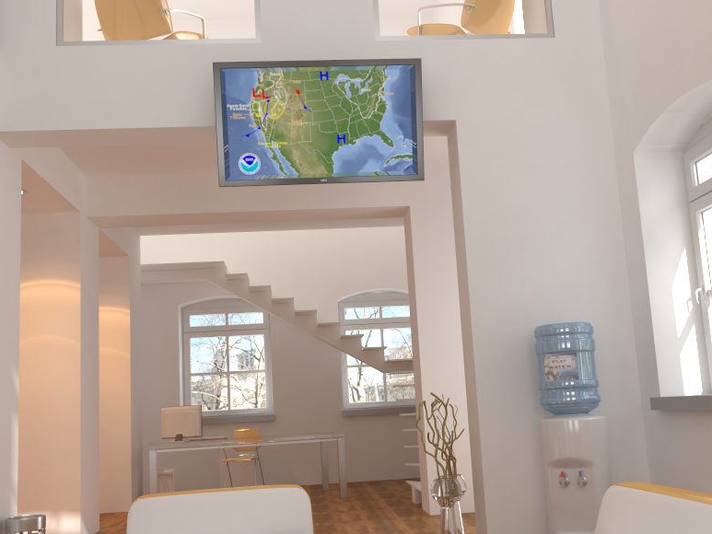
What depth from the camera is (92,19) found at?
18.7ft

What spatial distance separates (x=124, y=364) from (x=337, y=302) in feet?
11.1

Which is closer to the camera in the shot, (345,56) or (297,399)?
(345,56)

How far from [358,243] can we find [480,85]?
641 centimetres

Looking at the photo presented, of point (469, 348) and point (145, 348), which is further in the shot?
point (145, 348)

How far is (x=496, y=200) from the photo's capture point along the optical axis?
566 cm

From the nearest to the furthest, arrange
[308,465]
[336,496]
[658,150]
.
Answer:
[658,150]
[336,496]
[308,465]

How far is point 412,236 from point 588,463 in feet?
11.8

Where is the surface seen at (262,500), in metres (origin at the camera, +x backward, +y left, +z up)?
(-4.14, 0.48, -1.18)

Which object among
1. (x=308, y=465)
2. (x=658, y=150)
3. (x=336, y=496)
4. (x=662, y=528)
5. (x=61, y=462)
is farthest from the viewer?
(x=308, y=465)

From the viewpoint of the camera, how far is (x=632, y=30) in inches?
213

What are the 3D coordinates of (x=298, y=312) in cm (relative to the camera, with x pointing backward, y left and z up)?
(-1078, 75, -60)

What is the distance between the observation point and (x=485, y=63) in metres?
5.83

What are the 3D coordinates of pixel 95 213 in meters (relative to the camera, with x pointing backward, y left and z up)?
(-7.92, 2.52, 0.52)

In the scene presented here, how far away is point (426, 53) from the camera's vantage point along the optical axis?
19.1 feet

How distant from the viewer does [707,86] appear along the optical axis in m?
4.57

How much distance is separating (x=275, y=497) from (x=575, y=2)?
411 centimetres

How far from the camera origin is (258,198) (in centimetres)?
806

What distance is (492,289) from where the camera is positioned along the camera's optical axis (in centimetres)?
555

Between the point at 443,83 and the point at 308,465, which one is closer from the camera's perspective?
the point at 443,83

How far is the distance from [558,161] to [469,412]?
1.87 metres

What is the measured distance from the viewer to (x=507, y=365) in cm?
546

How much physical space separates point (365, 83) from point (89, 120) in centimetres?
188
